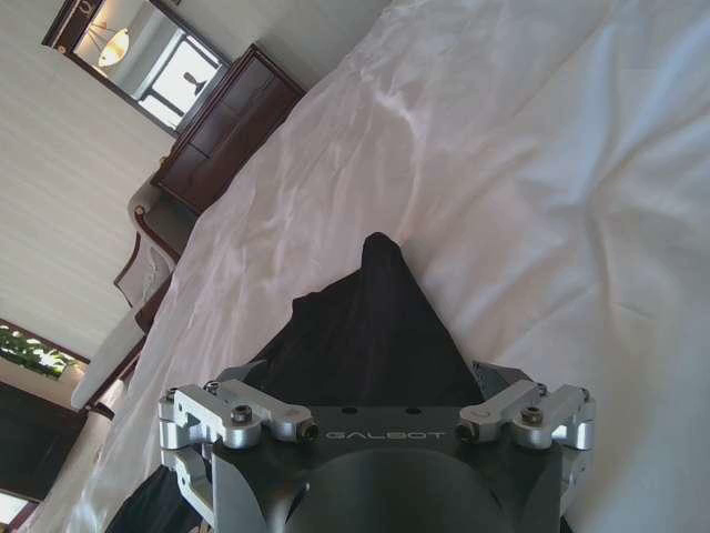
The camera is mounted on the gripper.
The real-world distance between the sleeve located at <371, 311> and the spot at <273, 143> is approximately 43 inches.
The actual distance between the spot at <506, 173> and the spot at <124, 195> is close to 141 inches.
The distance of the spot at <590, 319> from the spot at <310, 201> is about 20 inches.
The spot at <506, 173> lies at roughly 14 inches from the camera.
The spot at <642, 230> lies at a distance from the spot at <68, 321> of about 177 inches.
